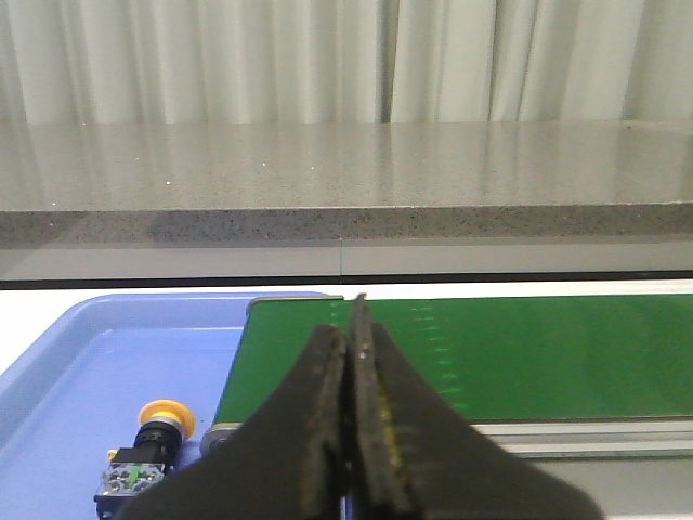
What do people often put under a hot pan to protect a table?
A trivet
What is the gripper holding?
Nothing that can be seen
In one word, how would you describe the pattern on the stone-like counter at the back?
Speckled
Measured from the camera, is pixel (434, 478) farther than the point seen at (146, 446)? Write 1 for yes and 0 for no.
0
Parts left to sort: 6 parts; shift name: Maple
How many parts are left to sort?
6 parts
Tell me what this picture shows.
A dark gripper points toward a flat green surface with metal edging, next to a blue tray holding a black object with an orange-yellow round end, with a stone-like counter and pale curtains behind.
Measure pixel (435, 498) to the point seen at (146, 446), straight line. Roughly is fine.
333 millimeters
